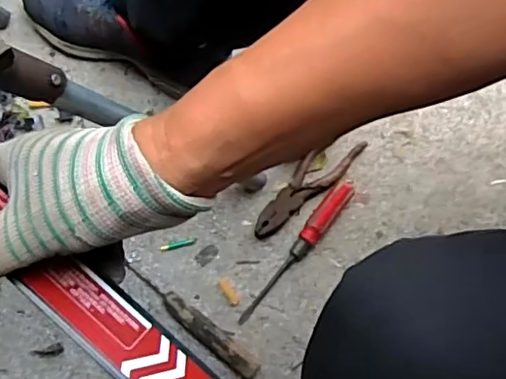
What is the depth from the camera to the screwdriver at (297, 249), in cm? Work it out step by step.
Edge pixels: (348, 181), (241, 325)
Actual size across the line of sight ≈ 20.6 cm
Apparent size = √((348 - 241)² + (325 - 181)²) = 179 px
Focal length ≈ 590 px
Distance from the camera = focal length · actual size / apparent size = 590 · 20.6 / 179 = 67.9 cm
